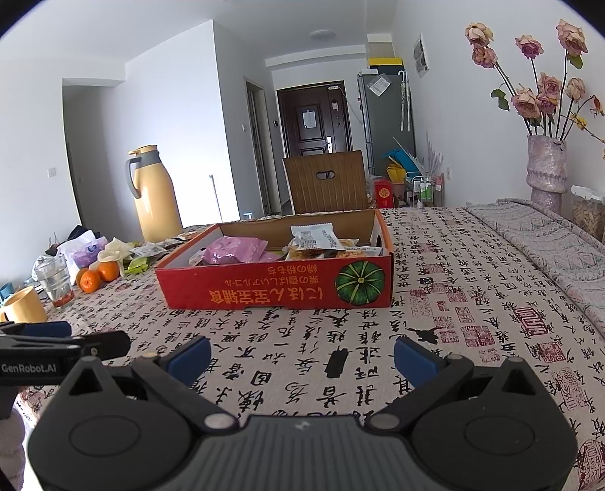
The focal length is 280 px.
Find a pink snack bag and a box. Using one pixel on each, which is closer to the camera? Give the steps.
Pink snack bag: at (225, 249), depth: about 39.9 cm
Box: at (362, 282), depth: about 32.0 cm
Comparison: 32.0 < 39.9
Closer: box
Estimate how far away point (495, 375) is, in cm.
6.6
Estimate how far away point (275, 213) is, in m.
4.17
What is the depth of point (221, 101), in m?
2.46
